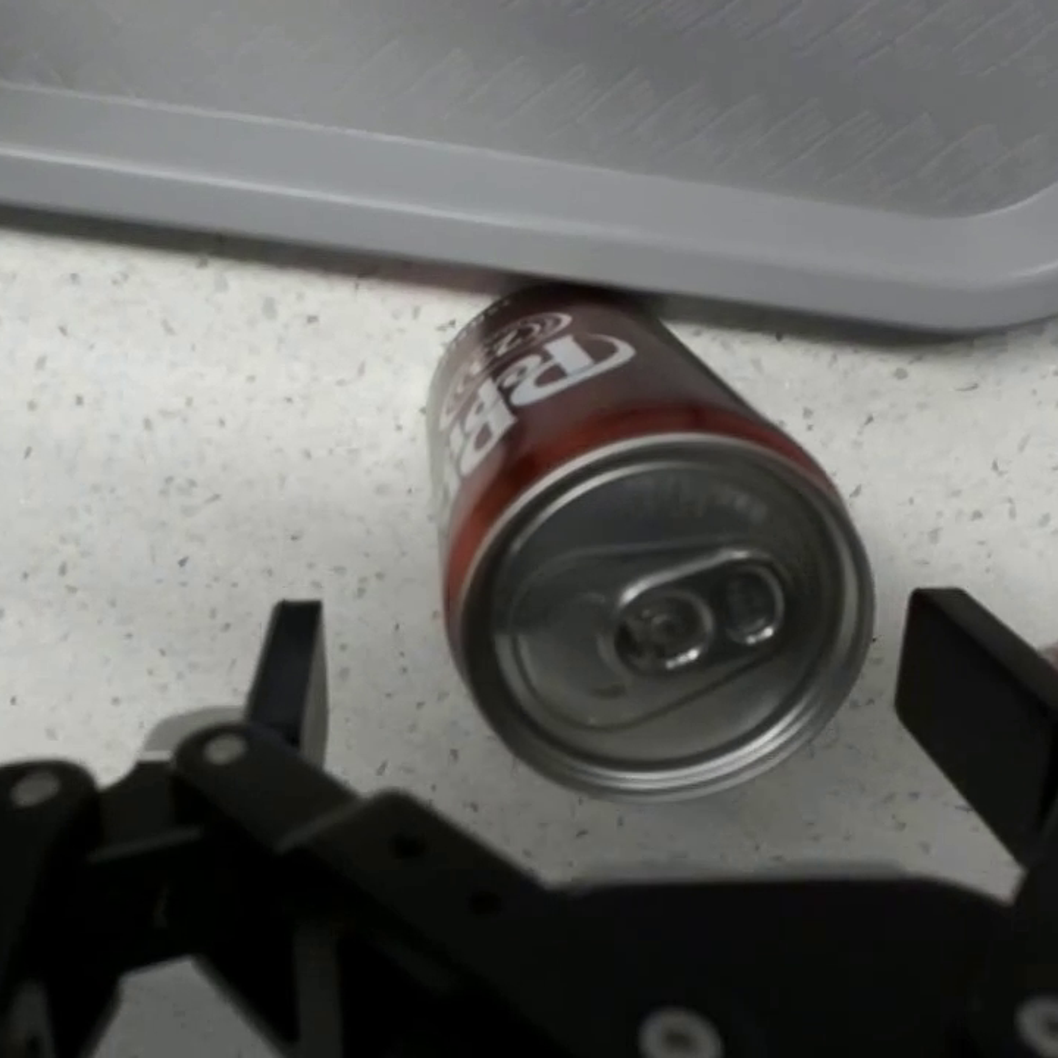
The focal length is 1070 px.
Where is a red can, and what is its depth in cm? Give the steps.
Location: (654, 553)
Opposite edges: (442, 557), (851, 520)
Span in pixels = √((851 − 442)² + (557 − 520)²) = 411 px
Actual span ≈ 5.2 cm
Depth = focal length × actual span ÷ span in pixels = 1070 × 5.2 ÷ 411 = 13.5 cm
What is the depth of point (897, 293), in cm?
21.0
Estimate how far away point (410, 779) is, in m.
0.271
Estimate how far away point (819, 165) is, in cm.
21.5
